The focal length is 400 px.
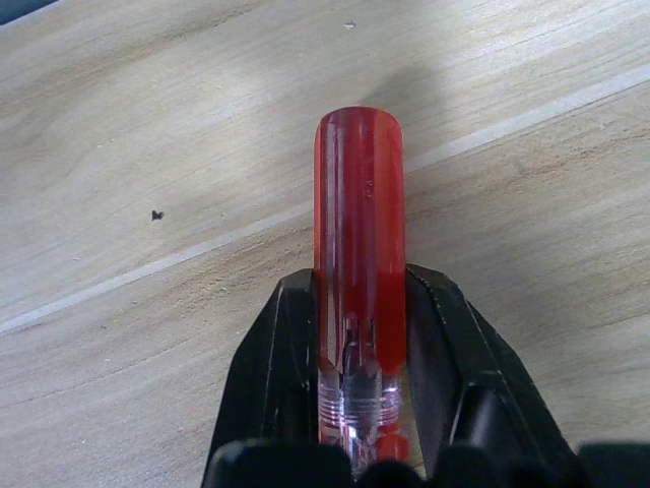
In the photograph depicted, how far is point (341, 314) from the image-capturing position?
3.62 inches

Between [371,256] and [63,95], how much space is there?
0.398ft

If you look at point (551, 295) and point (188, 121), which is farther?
point (188, 121)

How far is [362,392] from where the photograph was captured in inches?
3.62

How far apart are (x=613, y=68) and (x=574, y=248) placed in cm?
4.9

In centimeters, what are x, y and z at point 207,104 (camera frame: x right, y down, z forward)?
(-3.7, -4.5, 12.6)

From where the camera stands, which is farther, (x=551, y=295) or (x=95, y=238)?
(x=95, y=238)

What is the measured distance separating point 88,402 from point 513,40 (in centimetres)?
16.8

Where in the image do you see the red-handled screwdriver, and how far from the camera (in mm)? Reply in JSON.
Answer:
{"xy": [358, 264], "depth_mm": 92}

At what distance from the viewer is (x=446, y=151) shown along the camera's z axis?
11.1 centimetres

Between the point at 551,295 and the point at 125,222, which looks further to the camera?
the point at 125,222

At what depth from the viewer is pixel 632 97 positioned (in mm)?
105

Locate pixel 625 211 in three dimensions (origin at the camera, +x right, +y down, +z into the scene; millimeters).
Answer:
(78, -9, 102)

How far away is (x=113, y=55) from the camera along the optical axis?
5.24 inches

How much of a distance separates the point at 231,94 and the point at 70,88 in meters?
0.058

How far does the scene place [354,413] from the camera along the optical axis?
0.303 feet

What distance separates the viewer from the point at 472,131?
0.362 feet

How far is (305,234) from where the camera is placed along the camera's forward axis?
11.9 centimetres
